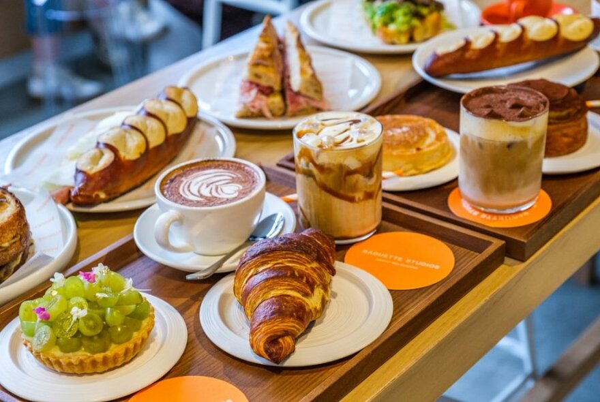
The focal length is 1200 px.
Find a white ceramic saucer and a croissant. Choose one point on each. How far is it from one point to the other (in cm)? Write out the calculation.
White ceramic saucer: pixel (195, 258), depth ≈ 113.4 cm
Croissant: pixel (283, 289), depth ≈ 100.8 cm
Difference in the image plane ≈ 8.7 cm
Depth difference = 113.4 − 100.8 = 12.6 cm
Straight-line distance = √(difference in the image plane² + depth difference²) = √(8.7² + 12.6²) = 15.3 cm
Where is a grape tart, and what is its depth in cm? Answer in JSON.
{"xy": [87, 322], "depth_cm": 97.9}
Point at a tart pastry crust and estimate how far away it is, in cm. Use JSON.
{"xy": [95, 358], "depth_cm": 98.5}
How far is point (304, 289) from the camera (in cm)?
101.3
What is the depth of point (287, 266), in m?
1.02
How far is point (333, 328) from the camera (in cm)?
103.3
